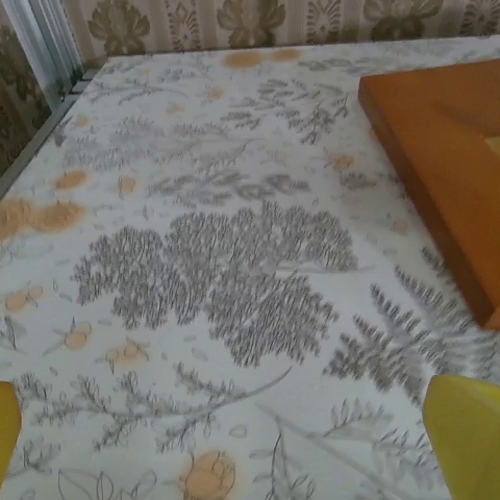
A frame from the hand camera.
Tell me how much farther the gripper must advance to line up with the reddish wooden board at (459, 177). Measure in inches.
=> about 5.7in
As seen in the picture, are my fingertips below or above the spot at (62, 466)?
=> above
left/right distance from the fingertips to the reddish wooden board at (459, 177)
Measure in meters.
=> right 0.131m
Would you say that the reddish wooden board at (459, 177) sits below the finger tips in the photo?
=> no
